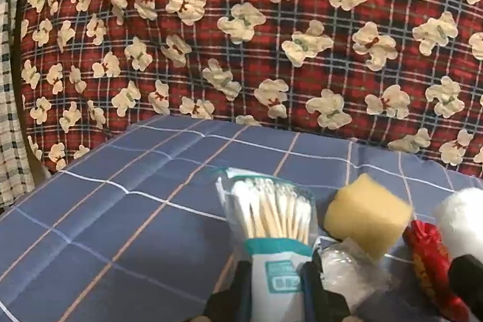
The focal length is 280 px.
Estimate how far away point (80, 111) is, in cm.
53.4
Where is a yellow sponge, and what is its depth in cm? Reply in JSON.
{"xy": [365, 214], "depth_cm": 21.8}
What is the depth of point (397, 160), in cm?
42.4
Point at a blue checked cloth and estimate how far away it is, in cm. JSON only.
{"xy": [120, 245], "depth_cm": 21.0}
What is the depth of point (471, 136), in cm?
40.7
